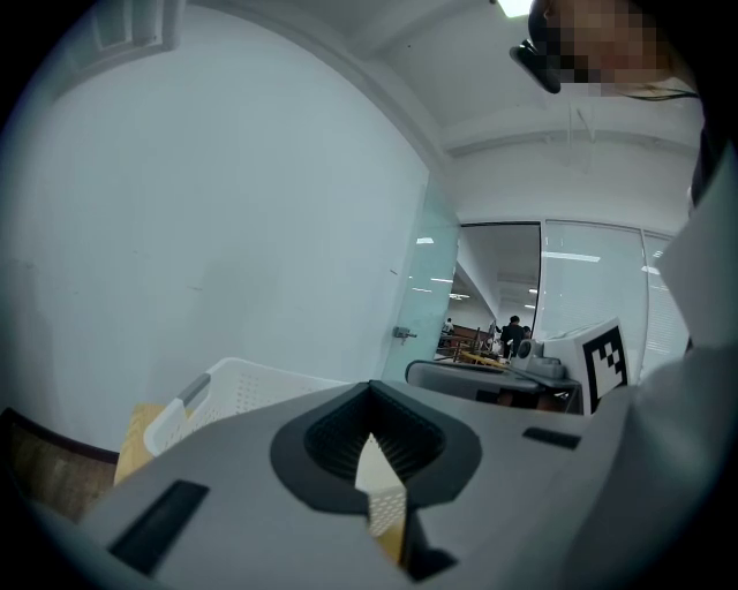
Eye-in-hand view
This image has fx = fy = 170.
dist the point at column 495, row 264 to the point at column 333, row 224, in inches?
160.2 inches

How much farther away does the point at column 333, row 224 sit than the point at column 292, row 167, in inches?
8.2 inches

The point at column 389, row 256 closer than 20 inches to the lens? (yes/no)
no

